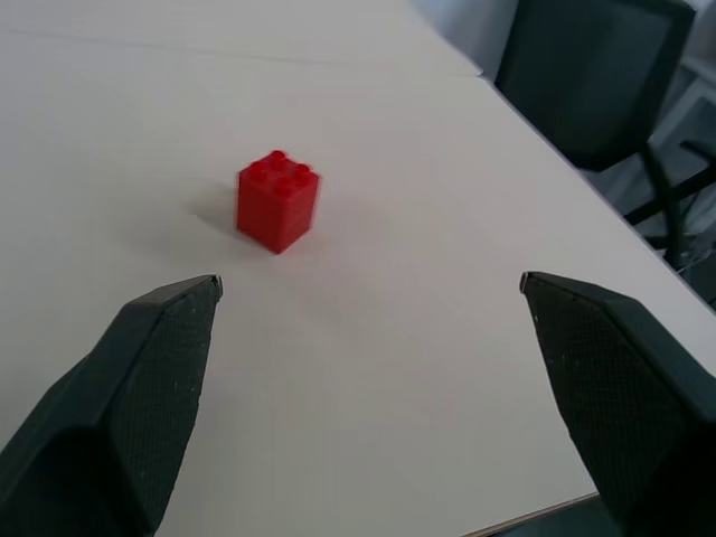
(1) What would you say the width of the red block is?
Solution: Roughly 50 mm.
